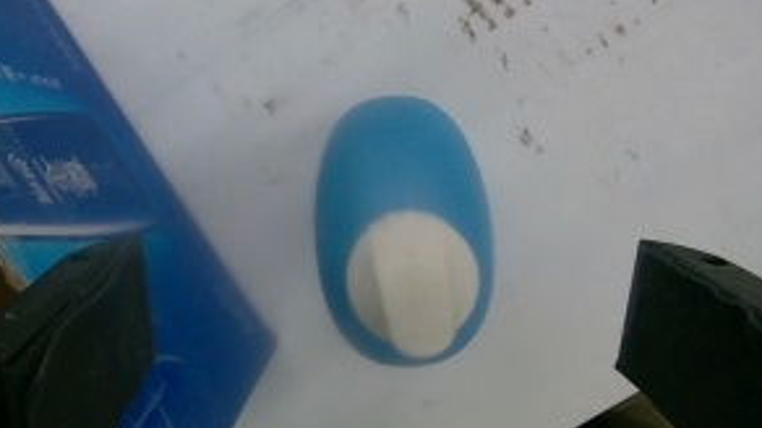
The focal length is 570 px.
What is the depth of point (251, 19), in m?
0.318
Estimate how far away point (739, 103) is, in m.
0.307
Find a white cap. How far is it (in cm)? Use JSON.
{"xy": [411, 262], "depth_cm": 13.5}
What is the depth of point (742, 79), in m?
0.306
